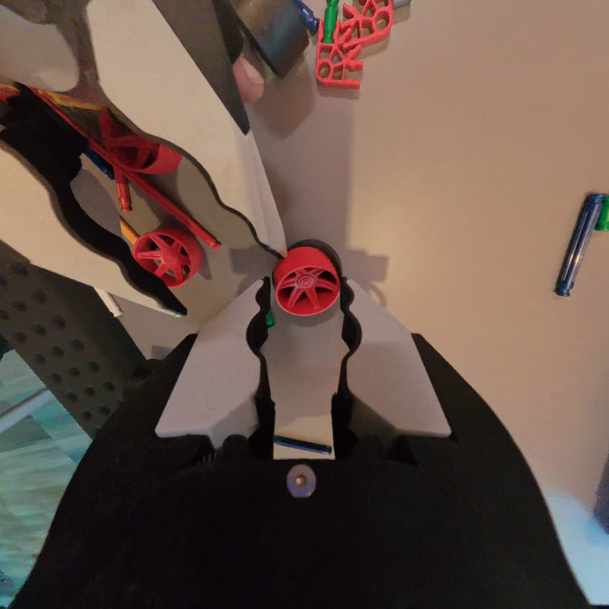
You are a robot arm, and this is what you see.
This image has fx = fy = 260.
How do the short blue rod seen at (x=304, y=446) and point (x=358, y=281) compare, which is closer to the camera? -> Point (x=358, y=281)
How do point (x=574, y=28) and point (x=123, y=348) compare, which is closer to the camera? -> Point (x=574, y=28)
How do the beige table seen at (x=461, y=165) and point (x=163, y=134) compare, which is closer to the camera? -> Point (x=163, y=134)
How do point (x=457, y=477) and the spoked wheel hub seen at (x=307, y=286) compare, which is closer to the camera? -> Point (x=457, y=477)
How do point (x=3, y=372) and point (x=488, y=228) compare, which is closer to the camera? -> Point (x=488, y=228)
